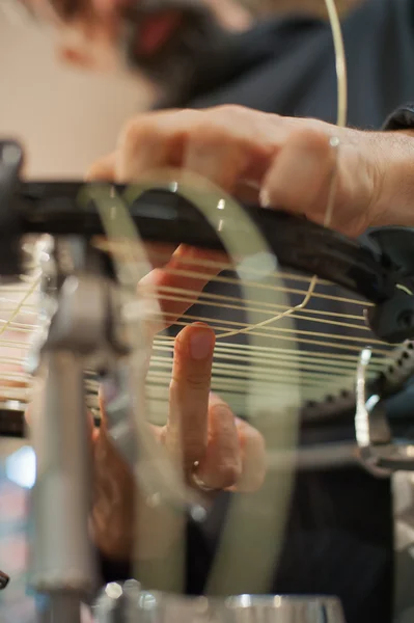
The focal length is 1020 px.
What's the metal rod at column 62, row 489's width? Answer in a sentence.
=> The true width of the metal rod at column 62, row 489 is 2.5 cm.
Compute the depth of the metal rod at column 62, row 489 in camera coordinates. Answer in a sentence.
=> Relative to the camera, the metal rod at column 62, row 489 sits at a depth of 44.8 cm.
